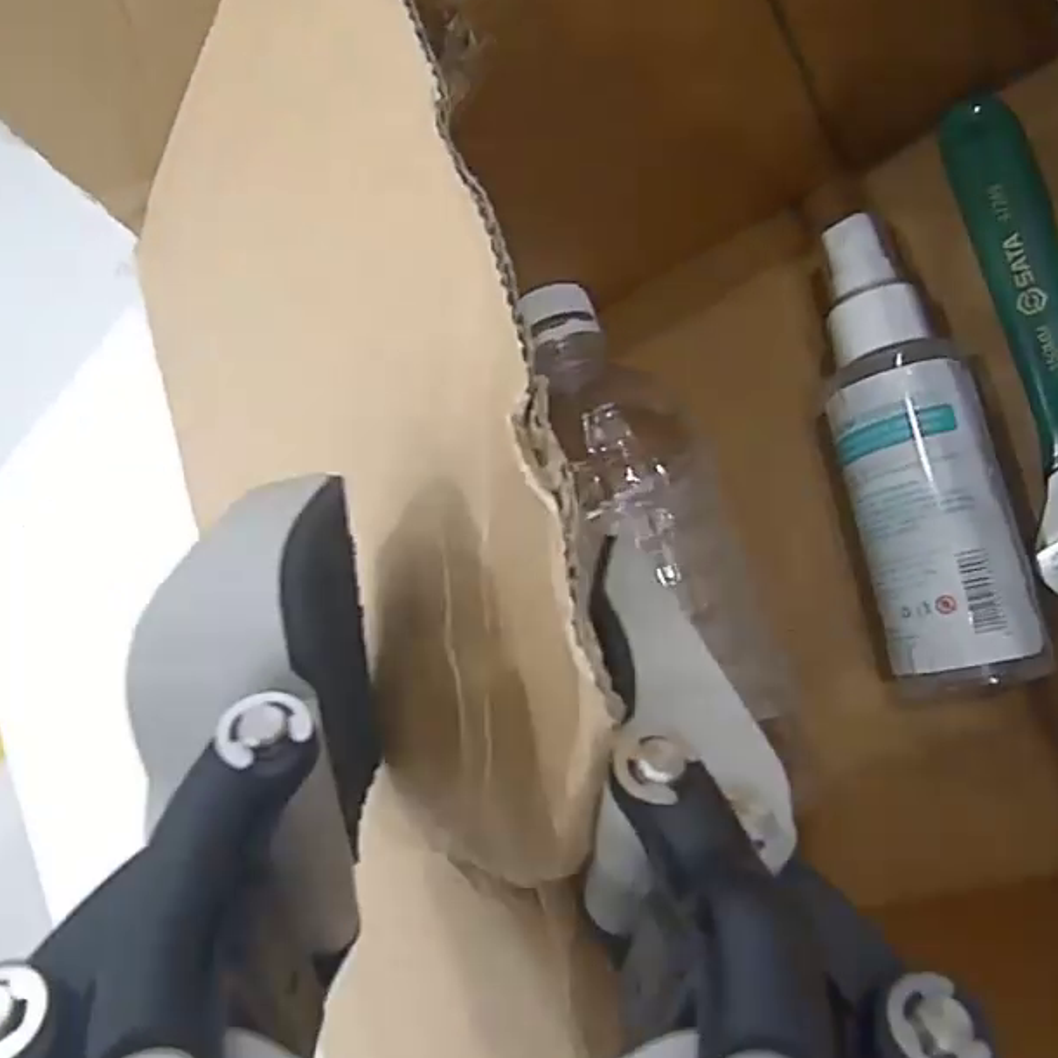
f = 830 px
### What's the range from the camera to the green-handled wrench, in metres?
0.218 m

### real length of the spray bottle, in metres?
0.139 m

